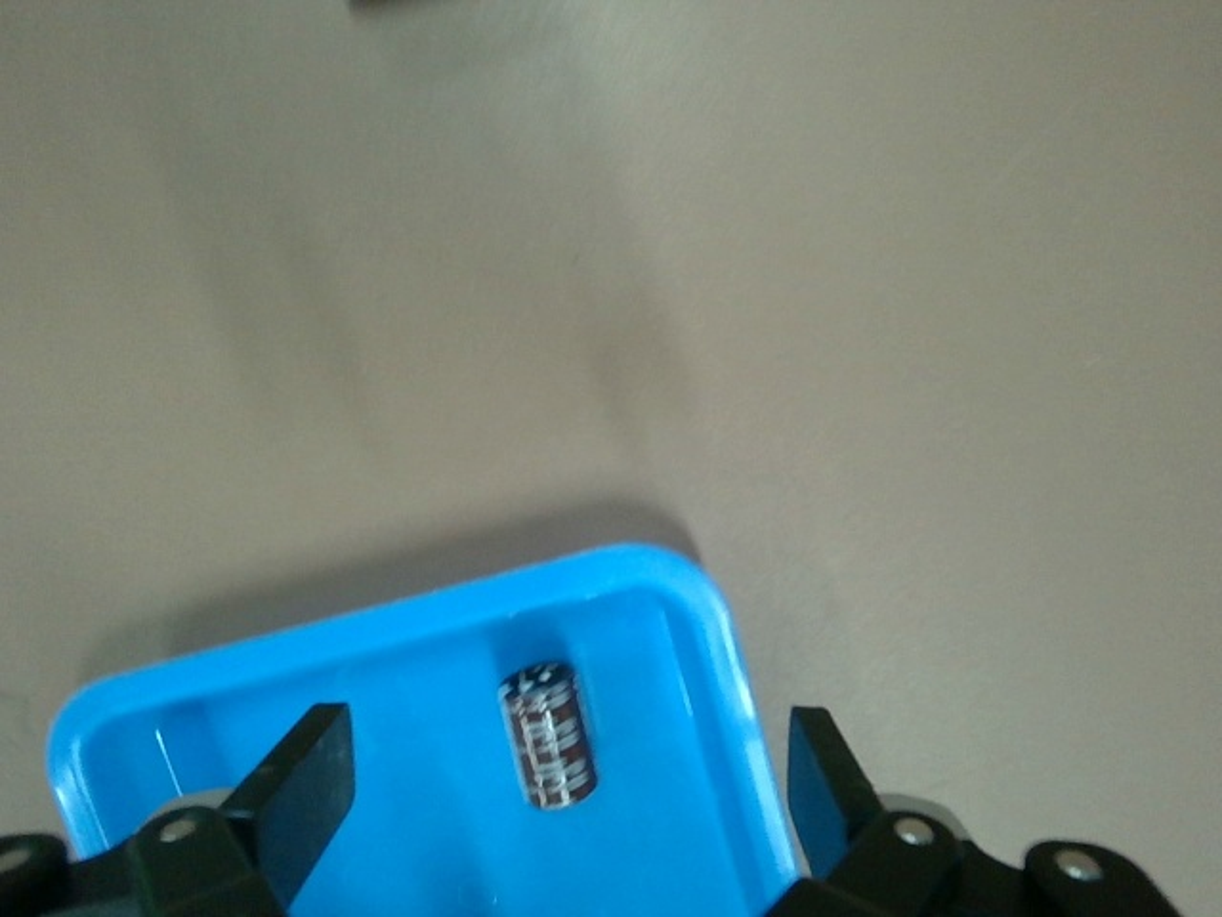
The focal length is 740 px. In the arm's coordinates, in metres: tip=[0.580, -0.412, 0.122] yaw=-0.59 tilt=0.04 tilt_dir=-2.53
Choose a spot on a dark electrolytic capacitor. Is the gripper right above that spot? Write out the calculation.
Dark electrolytic capacitor: at (541, 702)
Where the gripper would land: (596, 584)
Gap right in the picture ≈ -0.019 m
Gap up in the picture ≈ -0.036 m
Picture right, in the arm's axes = (cos(yaw), sin(yaw)) = (cos(-0.59), sin(-0.59)) = (0.831, -0.556)
Picture up, in the arm's axes = (-sin(yaw), cos(yaw)) = (0.556, 0.831)
Move = gap right * picture right + gap up * picture up = -0.019 * (0.831, -0.556) + (-0.036) * (0.556, 0.831) = (-0.036, -0.019) m
Target = tip + move = (0.580, -0.412) + (-0.036, -0.019) = (0.544, -0.431) m
Length of the move = sqrt((-0.036)^2 + (-0.019)^2) = 0.041 m
Lined up (within 0.02 m)? 0.041 >= 0.02, so no
